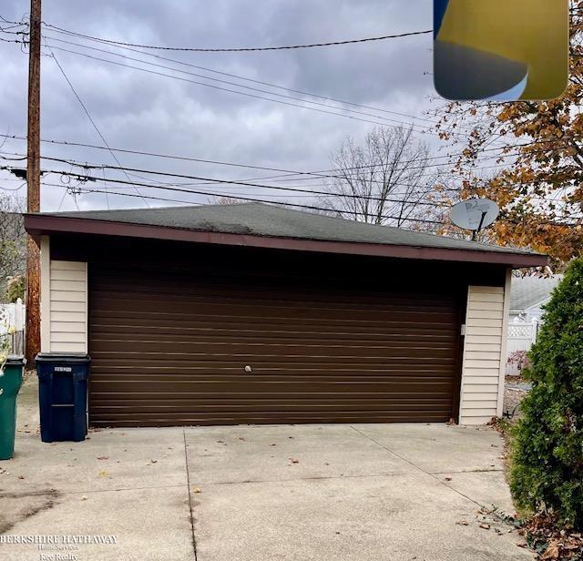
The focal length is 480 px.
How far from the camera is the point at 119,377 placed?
6.28 m

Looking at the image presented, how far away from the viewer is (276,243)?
6.09 m

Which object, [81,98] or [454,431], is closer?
[454,431]

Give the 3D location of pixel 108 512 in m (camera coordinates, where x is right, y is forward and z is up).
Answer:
(-1.39, 3.63, -1.76)

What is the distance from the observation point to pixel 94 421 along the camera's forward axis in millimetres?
6211

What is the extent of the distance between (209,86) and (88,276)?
1215 centimetres

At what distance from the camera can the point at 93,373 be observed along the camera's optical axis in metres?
6.20

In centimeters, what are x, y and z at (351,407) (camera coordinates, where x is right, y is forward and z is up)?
(88, 706, -188)

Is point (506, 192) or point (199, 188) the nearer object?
point (506, 192)

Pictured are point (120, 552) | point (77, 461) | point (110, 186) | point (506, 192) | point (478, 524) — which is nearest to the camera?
point (120, 552)

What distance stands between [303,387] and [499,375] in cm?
311

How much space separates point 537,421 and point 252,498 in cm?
234

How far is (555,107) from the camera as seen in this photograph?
9.43 m

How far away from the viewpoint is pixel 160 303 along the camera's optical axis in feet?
21.0

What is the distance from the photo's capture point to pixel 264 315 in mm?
6754

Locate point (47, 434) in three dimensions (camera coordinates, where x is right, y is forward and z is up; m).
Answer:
(-2.80, 5.49, -1.77)

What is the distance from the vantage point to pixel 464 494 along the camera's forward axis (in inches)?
171

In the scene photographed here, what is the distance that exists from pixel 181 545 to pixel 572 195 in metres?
10.3

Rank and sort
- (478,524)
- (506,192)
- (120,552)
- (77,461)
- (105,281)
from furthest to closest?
(506,192) > (105,281) > (77,461) > (478,524) > (120,552)

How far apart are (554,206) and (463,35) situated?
36.4 ft

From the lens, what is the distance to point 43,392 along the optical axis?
5.43 meters

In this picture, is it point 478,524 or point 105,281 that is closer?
point 478,524

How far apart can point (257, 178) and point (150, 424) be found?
14.3m
